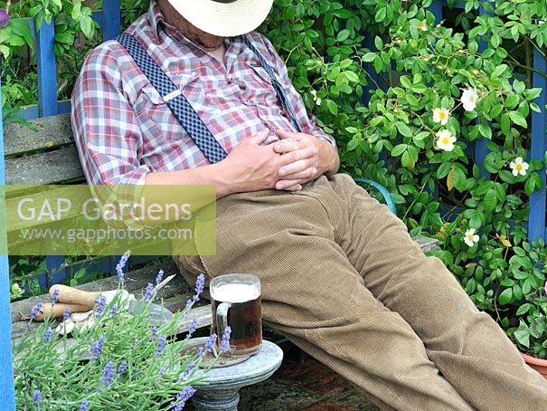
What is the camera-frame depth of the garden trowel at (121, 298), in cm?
473.0
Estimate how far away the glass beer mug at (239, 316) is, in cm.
469.4
